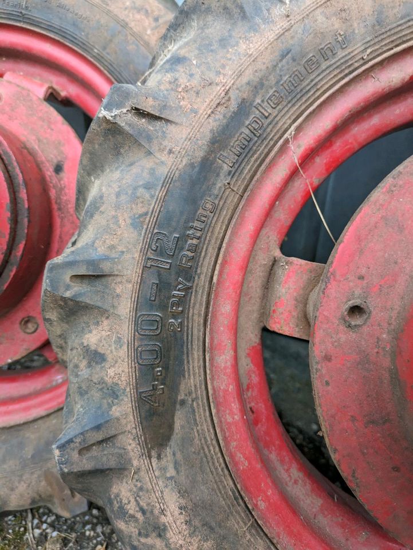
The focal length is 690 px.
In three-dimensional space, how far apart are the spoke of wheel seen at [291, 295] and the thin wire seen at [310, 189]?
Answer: Approximately 0.063 metres
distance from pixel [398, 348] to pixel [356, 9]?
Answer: Approximately 0.185 metres
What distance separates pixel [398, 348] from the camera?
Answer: Approximately 0.355 metres
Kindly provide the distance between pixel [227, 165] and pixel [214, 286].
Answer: Approximately 0.068 metres
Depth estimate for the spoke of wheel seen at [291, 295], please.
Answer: Approximately 0.398 metres
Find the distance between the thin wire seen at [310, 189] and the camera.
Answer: Approximately 0.401 metres
